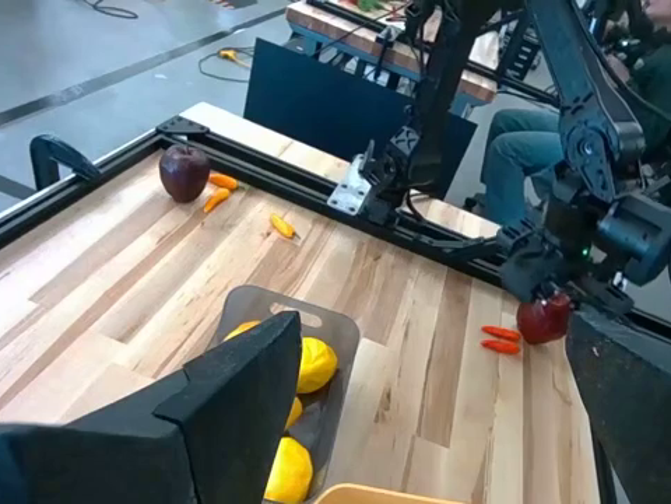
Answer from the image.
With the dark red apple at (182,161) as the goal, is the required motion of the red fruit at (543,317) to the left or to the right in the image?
left
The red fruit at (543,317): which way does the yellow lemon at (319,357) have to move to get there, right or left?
right
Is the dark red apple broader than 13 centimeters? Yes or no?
no
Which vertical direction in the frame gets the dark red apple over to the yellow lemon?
down
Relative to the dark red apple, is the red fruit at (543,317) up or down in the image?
down
